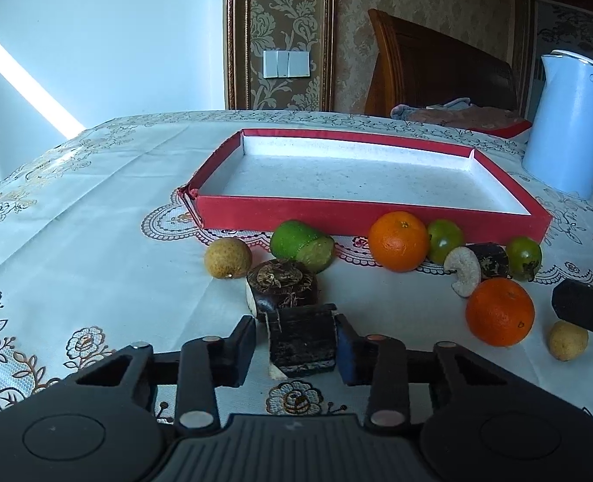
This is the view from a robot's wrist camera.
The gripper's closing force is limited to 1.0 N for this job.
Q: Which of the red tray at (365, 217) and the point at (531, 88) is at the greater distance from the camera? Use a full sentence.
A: Of the red tray at (365, 217) and the point at (531, 88), the one sitting further away is the point at (531, 88).
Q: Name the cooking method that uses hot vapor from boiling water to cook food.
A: Steaming
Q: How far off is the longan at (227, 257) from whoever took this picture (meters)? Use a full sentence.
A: The longan at (227, 257) lies at roughly 0.197 meters from the camera.
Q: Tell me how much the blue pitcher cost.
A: The photo can't show what the pitcher cost.
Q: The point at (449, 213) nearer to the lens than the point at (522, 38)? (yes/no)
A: Yes
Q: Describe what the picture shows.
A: A black gripper reaches toward a dark piece on a patterned tablecloth, with small fruits and a shallow red box with a white inside nearby.
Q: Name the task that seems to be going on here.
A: Picking up a dark, chunky piece
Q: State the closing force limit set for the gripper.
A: The closing force limit is 1.0 N.
